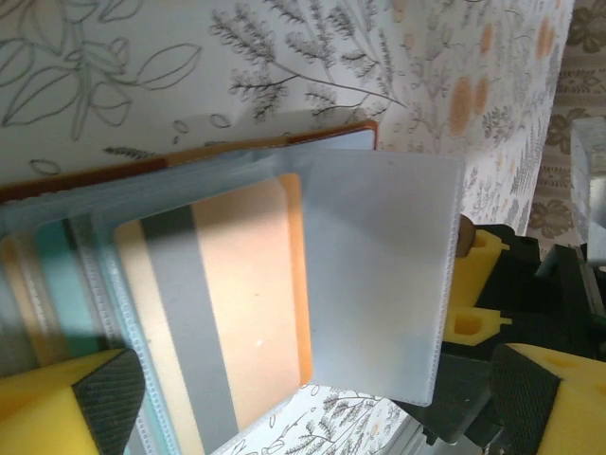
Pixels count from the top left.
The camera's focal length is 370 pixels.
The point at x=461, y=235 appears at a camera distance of 18 centimeters.
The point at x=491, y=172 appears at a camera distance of 35 centimeters.
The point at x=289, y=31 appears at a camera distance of 12 centimeters.
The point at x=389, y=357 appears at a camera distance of 13 centimeters.
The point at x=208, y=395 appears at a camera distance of 11 centimeters.
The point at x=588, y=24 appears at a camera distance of 49 centimeters.
